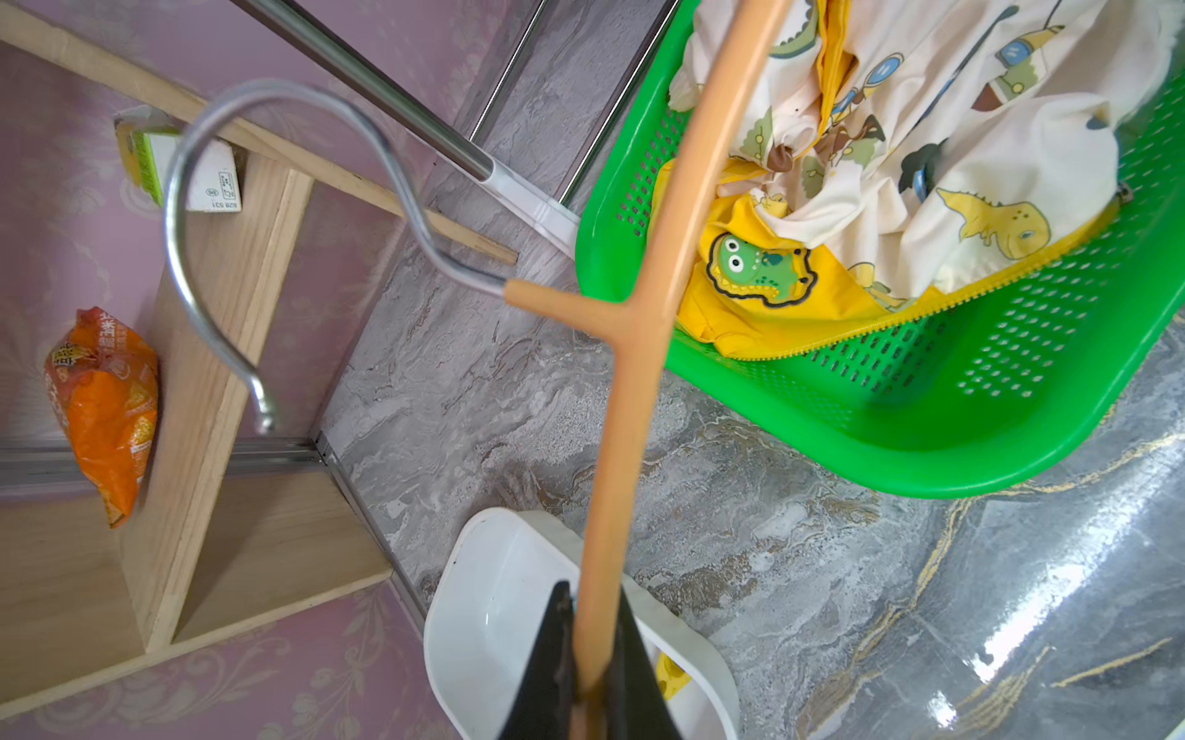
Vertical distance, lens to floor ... 33 centimeters
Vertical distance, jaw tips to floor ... 24 centimeters
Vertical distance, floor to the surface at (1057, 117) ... 8 centimeters
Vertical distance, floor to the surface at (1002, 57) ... 6 centimeters
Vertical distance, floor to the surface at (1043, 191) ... 8 centimeters
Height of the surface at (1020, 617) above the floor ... 0 centimeters
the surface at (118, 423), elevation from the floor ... 23 centimeters
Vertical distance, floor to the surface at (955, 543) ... 0 centimeters
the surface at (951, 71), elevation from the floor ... 8 centimeters
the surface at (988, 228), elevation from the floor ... 5 centimeters
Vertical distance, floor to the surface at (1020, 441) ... 10 centimeters
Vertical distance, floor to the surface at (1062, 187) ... 8 centimeters
